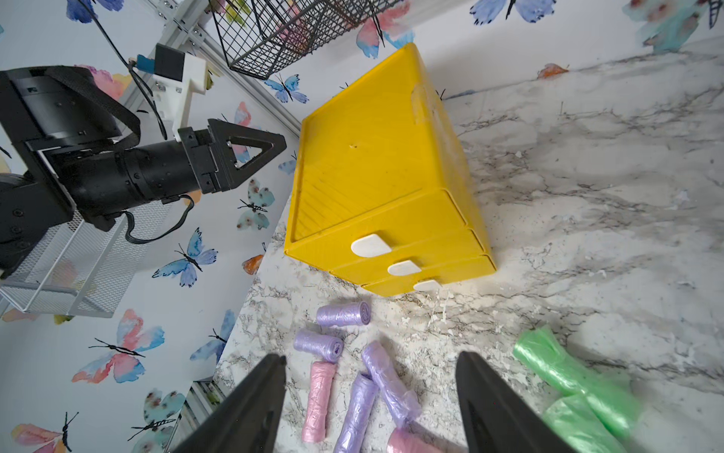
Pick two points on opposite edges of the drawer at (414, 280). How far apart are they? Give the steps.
Physical size ~ 18.1 cm
Opposite edges: (369, 290), (492, 263)
Apparent size = sqrt((492 - 369)**2 + (290 - 263)**2) = 126 px
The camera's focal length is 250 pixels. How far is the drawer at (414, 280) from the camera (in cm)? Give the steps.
Depth = focal length * physical size / apparent size = 250 * 18.1 / 126 = 35.9 cm
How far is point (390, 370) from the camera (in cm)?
36.6
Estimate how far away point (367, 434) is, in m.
0.37
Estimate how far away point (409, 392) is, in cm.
33.0
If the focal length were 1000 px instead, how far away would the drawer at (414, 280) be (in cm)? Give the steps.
Depth = focal length * physical size / apparent size = 1000 * 18.1 / 126 = 143.7 cm
